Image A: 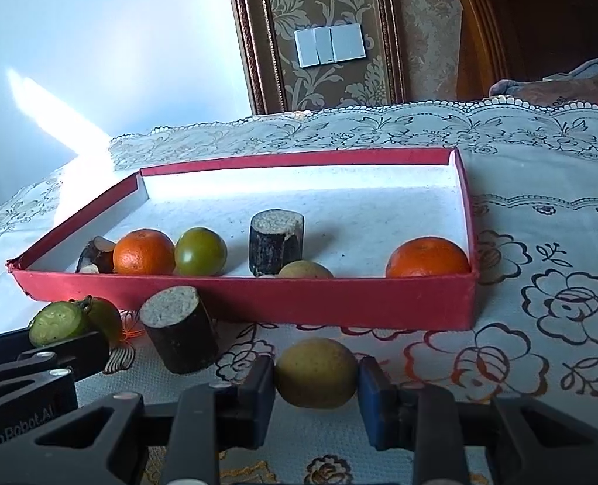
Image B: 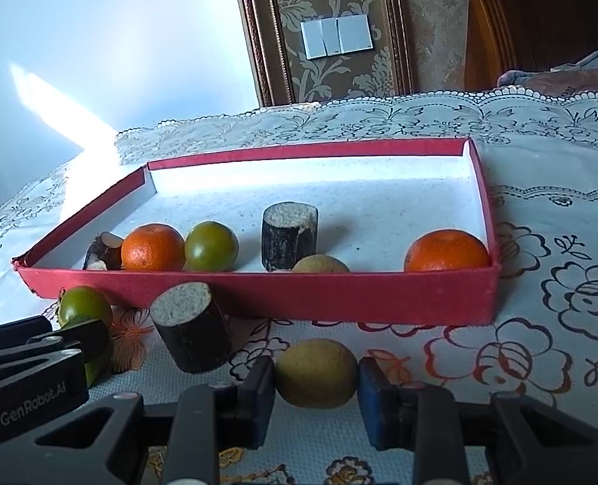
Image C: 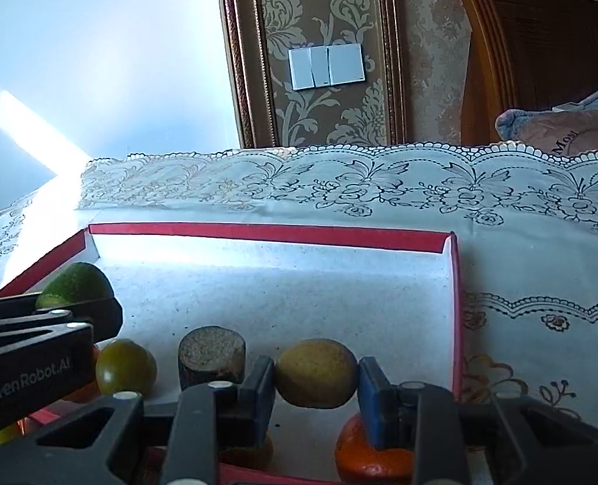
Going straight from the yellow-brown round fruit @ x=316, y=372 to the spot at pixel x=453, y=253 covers 16.2 cm.
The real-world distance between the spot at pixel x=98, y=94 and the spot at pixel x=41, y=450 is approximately 89.7 cm.
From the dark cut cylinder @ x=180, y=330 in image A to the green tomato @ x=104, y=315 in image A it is 4.5 cm.
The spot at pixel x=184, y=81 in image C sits 84.1 cm from the camera.
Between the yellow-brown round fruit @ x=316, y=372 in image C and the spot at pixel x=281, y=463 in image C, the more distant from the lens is the spot at pixel x=281, y=463 in image C.
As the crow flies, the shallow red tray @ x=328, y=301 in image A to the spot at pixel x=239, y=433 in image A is 12.4 cm.
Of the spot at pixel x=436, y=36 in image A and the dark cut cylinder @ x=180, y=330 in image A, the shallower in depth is the dark cut cylinder @ x=180, y=330 in image A.
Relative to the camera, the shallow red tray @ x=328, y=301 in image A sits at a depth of 21.2 cm.
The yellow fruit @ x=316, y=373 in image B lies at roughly 13.2 cm from the camera.
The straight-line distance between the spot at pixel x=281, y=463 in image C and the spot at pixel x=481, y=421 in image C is 12.0 cm.
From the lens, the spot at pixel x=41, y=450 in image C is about 5.8 cm away.
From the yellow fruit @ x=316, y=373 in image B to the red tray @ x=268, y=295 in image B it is 8.8 cm.
